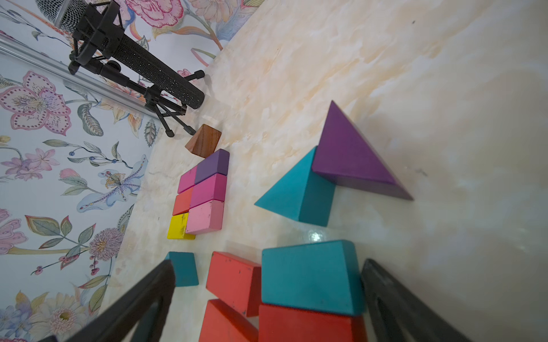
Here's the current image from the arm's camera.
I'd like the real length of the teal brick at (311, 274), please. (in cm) 5.9 cm.
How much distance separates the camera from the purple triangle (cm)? 9.3 cm.
